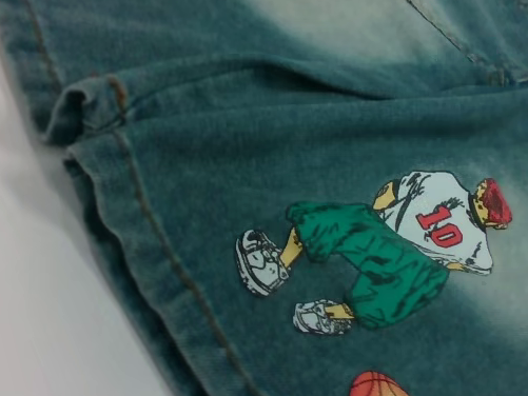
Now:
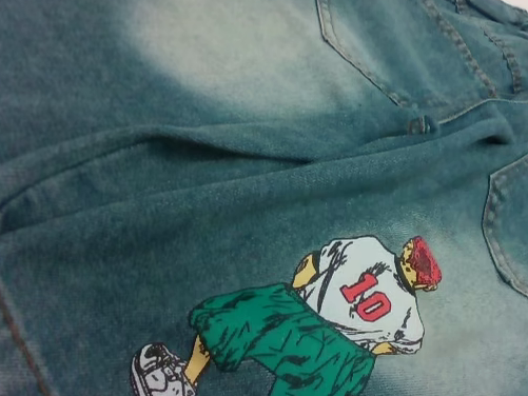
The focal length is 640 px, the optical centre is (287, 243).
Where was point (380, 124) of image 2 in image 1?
[460, 78]
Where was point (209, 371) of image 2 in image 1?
[301, 259]
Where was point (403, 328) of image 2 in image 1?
[473, 257]
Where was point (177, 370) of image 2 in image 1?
[274, 254]
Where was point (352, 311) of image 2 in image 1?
[426, 236]
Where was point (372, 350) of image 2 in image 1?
[446, 265]
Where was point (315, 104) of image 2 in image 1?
[398, 57]
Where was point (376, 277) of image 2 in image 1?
[450, 211]
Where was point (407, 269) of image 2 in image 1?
[479, 206]
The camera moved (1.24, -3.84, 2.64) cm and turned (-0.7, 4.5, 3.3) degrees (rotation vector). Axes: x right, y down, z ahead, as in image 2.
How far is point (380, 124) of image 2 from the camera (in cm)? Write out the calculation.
Match in image 1: (460, 78)
Lens distortion: small
With the camera's turn undone = (460, 78) rotated by (0.7, -4.5, -3.3) degrees = (398, 64)
Disparity in y = 64 - 124 = -60 px
Pixels from centre = 64 - 243 = -179 px
Depth = (focal length * move down - pixels from centre * move ahead) / disparity = (640 * (-3.84) - (-179) * 2.64) / (-60) = (-2457.6 - (-472.56)) / (-60) = -1985.04 / (-60) = 33.1 cm
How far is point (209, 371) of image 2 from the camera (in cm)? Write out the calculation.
Match in image 1: (301, 259)
Lens distortion: small
With the camera's turn undone = (301, 259) rotated by (0.7, -4.5, -3.3) degrees = (251, 252)
Disparity in y = 252 - 371 = -119 px
Pixels from centre = 252 - 243 = 9 px
Depth = (focal length * move down - pixels from centre * move ahead) / disparity = (640 * (-3.84) - 9 * 2.64) / (-119) = (-2457.6 - 23.76) / (-119) = -2481.36 / (-119) = 20.9 cm
